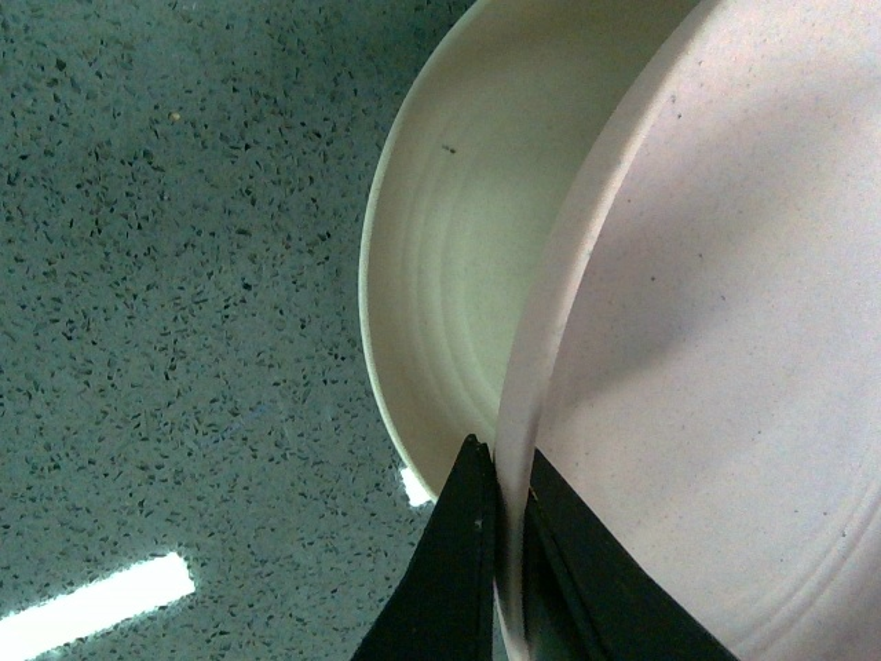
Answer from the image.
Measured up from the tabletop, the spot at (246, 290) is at 0.0 cm.
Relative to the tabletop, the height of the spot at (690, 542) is 7.2 cm.
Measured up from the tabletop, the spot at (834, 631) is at 6.8 cm.
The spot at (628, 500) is 7.7 cm above the tabletop.
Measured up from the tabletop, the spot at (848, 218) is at 7.3 cm.
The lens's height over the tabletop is 18.2 cm.
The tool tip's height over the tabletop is 9.0 cm.
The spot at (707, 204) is 8.1 cm above the tabletop.
